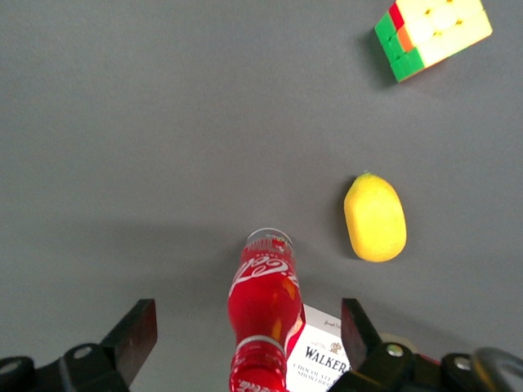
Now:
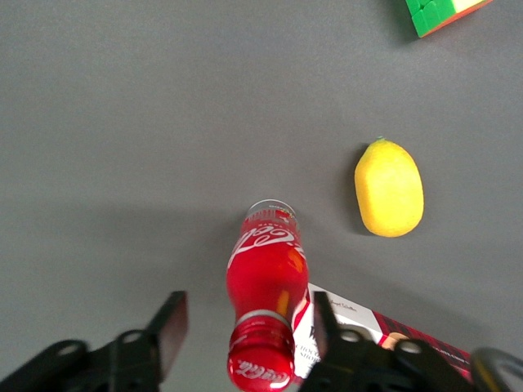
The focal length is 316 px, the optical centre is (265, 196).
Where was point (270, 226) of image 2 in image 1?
[267, 256]
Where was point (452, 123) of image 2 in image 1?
[431, 156]
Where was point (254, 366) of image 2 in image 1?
[252, 384]
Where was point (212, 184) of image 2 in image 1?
[214, 215]
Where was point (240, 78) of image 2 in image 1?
[238, 119]
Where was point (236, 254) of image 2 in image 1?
[236, 283]
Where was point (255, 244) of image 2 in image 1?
[253, 275]
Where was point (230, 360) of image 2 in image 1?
[231, 380]
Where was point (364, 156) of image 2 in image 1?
[351, 189]
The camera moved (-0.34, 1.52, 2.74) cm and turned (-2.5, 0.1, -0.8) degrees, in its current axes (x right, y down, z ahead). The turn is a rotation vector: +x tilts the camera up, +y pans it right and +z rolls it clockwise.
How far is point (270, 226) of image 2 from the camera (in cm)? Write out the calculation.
In image 1: (267, 256)
Lens distortion: small
Without the rotation = (267, 256) rotated by (2.5, -0.1, 0.8) degrees = (266, 242)
Parallax in y = 242 - 226 = 16 px
Pixels from centre = 242 - 196 = 46 px
Depth = (focal length * move down - pixels from centre * move ahead) / parallax = (316 * 1.52 - 46 * 2.74) / 16 = (480.32 - 126.04) / 16 = 354.28 / 16 = 22.1 cm
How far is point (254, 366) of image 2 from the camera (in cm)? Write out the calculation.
In image 1: (252, 384)
Lens distortion: small
Without the rotation = (252, 384) rotated by (2.5, -0.1, 0.8) degrees = (249, 366)
Parallax in x = 249 - 254 = -5 px, too small to triangulate
Depth by eye ≈ 12.2 cm
